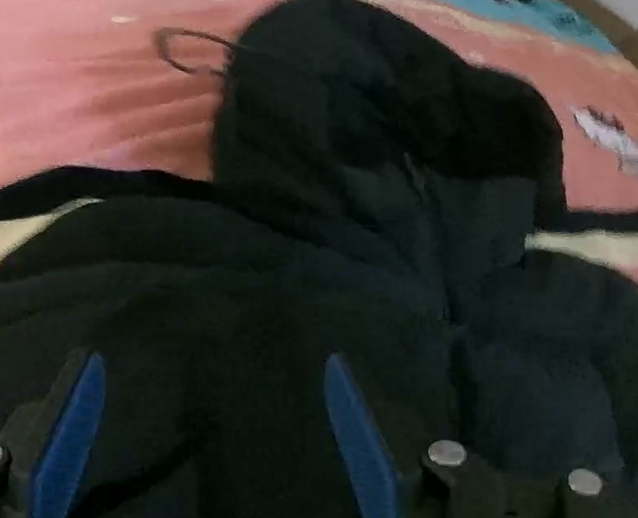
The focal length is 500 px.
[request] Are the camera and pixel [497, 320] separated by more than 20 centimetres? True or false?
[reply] True
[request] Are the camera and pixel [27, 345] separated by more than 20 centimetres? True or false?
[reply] False
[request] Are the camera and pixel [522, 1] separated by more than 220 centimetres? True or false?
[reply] False
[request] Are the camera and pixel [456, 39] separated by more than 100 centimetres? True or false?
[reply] False
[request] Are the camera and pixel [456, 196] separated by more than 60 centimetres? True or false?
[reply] False
